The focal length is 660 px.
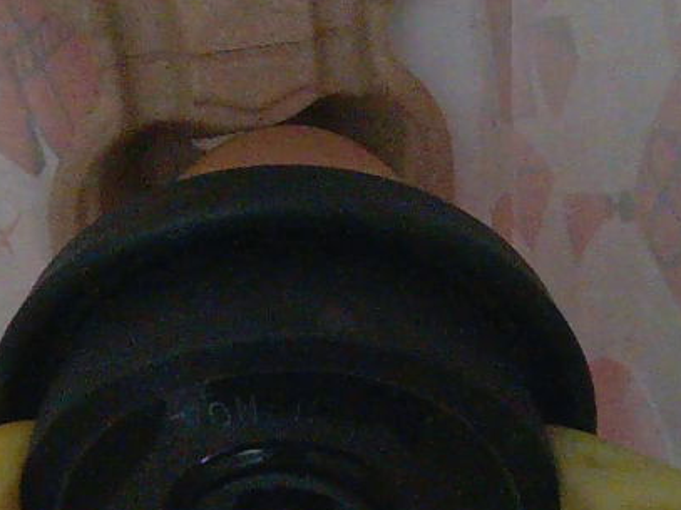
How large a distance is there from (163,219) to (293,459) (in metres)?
0.03

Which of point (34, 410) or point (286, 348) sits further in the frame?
point (34, 410)

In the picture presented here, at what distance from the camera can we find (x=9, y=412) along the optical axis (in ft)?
0.29

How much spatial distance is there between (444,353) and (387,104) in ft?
0.32

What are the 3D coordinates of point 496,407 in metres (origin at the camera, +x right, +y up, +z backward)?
(0.017, -0.016, -0.074)

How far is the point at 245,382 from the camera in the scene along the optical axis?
70mm

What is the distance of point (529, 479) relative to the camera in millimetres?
78

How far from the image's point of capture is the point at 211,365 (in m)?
0.07

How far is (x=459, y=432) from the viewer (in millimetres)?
75

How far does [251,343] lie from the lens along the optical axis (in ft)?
0.22

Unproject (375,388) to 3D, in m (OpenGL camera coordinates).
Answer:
(0.004, -0.014, -0.072)

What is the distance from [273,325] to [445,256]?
25 millimetres

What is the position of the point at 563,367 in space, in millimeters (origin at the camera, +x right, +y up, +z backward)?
(30, -15, -92)

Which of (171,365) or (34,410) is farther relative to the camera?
(34,410)

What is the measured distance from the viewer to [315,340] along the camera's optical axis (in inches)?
2.66

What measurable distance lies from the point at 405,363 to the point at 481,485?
0.02m

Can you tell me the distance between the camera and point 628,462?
0.278ft

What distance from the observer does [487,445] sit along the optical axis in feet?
0.25
